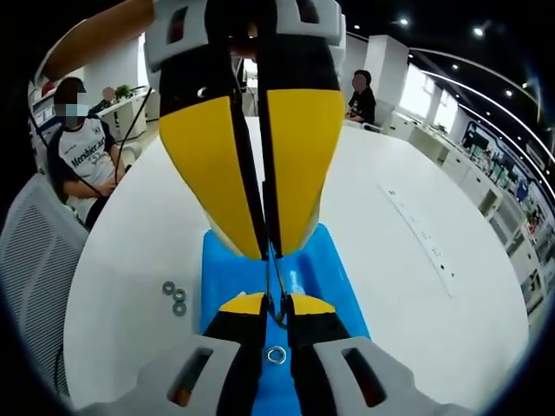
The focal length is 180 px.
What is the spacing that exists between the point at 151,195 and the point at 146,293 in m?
0.184

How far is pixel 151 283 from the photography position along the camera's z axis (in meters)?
0.160

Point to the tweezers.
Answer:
(279, 318)

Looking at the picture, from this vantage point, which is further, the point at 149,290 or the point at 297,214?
the point at 149,290

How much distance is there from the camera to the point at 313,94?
40 mm

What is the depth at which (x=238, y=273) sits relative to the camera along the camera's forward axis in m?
0.189

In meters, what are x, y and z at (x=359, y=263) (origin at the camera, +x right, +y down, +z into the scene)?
(0.104, 0.068, 0.218)

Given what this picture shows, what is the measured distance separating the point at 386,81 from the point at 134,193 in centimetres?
445.8

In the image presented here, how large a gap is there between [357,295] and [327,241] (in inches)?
3.23

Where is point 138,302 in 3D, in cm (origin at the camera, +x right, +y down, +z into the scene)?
(-15.7, 10.1, 13.9)

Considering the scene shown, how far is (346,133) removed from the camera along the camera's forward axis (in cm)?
63.8

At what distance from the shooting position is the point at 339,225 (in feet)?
0.868

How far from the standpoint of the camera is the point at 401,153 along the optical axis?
0.592m

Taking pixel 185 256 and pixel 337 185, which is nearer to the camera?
pixel 185 256

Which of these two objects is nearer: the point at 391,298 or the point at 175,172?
the point at 391,298

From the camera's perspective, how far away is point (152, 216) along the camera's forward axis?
0.763ft

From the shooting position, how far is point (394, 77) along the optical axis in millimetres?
2584

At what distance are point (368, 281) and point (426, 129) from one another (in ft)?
10.532
